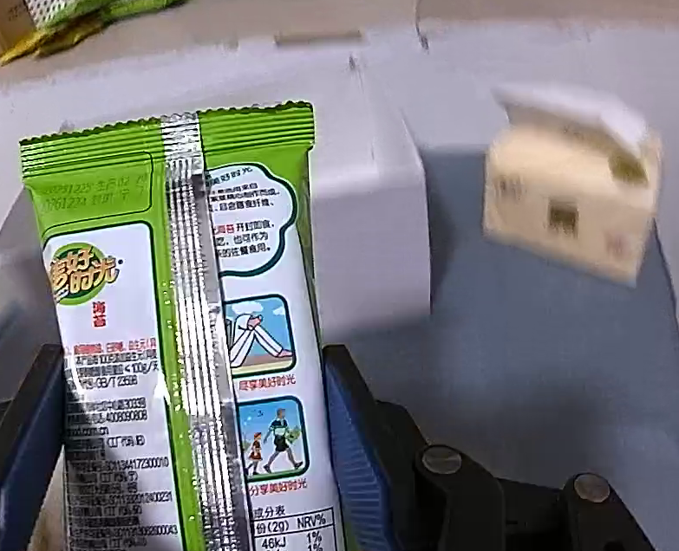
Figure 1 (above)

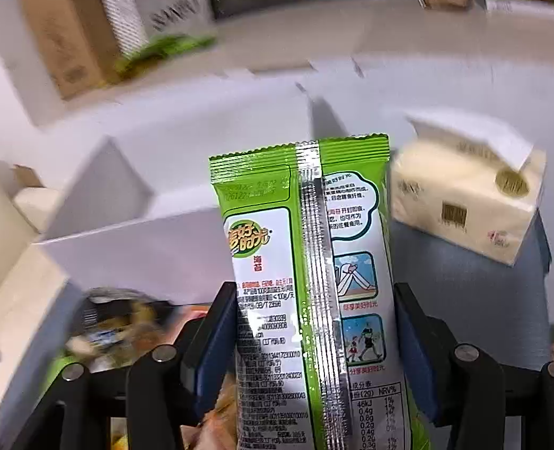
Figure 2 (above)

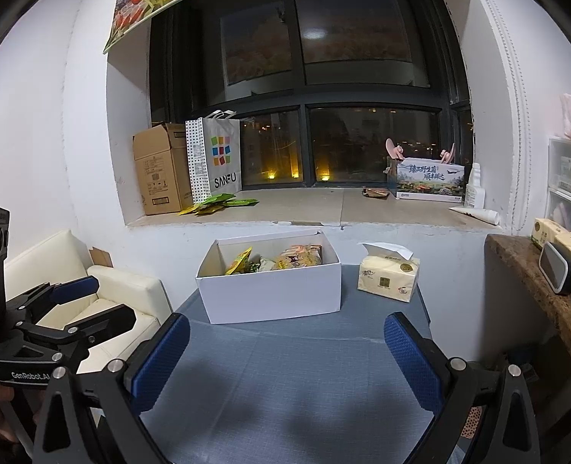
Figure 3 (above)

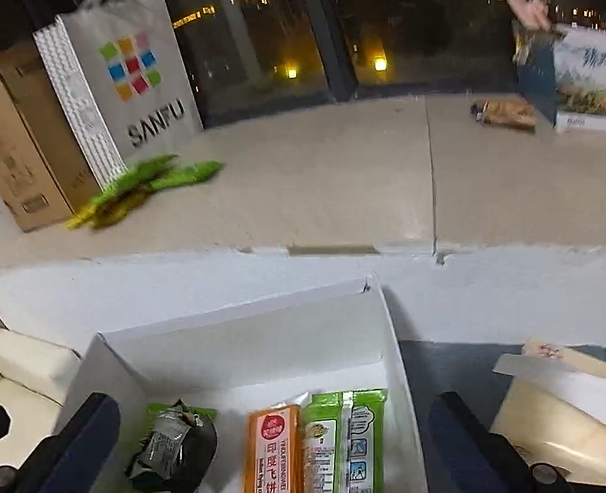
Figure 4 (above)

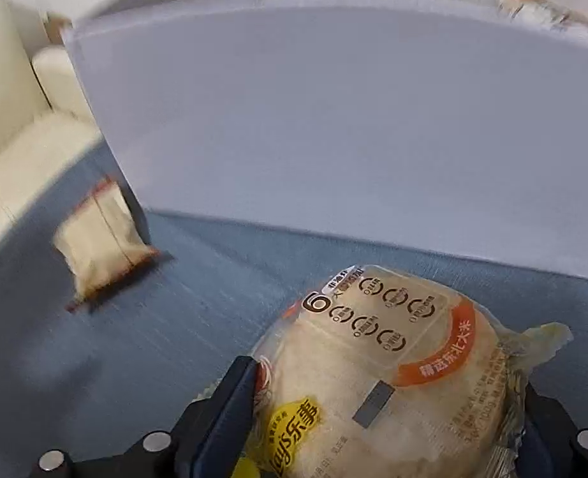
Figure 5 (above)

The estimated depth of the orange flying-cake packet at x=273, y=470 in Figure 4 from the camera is 27 cm.
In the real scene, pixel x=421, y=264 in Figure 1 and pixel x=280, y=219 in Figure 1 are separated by 22 cm, point to point.
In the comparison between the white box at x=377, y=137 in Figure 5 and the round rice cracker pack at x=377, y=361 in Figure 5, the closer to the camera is the round rice cracker pack.
